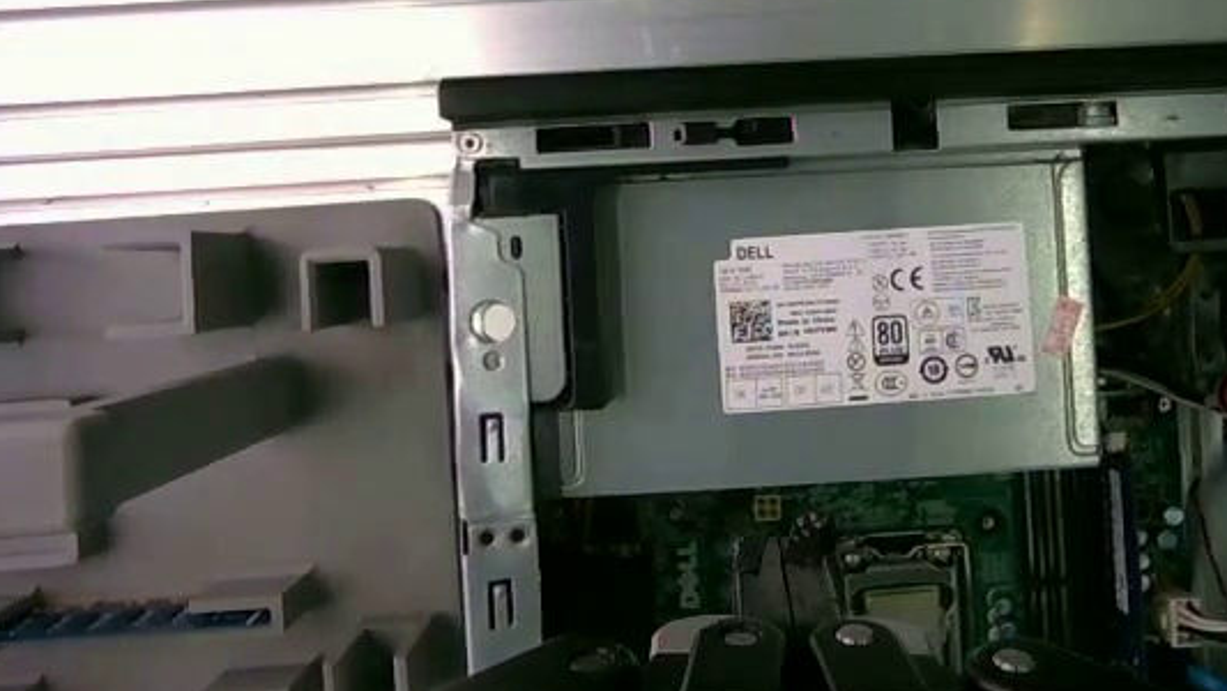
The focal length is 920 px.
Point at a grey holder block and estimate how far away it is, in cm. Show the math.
Pixel: (369, 286)
Opposite edges: (300, 291), (419, 284)
Size in pixels = √((419 − 300)² + (291 − 284)²) = 119 px
True size ≈ 4.6 cm
Distance from the camera = focal length × true size ÷ size in pixels = 920 × 4.6 ÷ 119 = 35.6 cm
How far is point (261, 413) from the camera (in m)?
0.347
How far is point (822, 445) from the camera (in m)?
0.224
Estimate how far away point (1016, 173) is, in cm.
22.5
